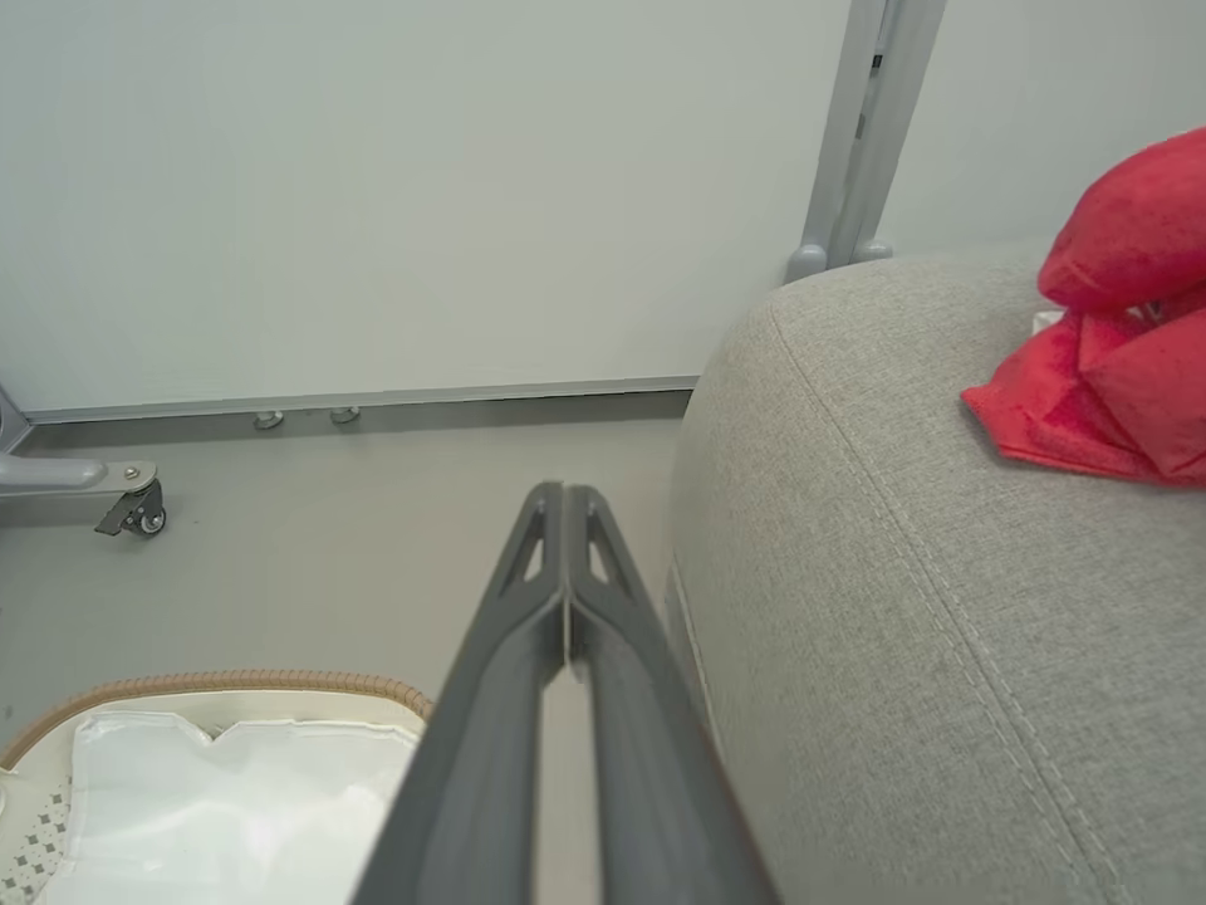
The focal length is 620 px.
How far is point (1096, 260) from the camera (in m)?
0.224
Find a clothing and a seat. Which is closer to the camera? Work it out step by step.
Clothing: at (1185, 341), depth ≈ 19.2 cm
Seat: at (934, 605), depth ≈ 21.8 cm
Comparison: 19.2 < 21.8
Closer to the camera: clothing
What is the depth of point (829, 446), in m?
0.287
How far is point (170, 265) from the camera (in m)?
0.638
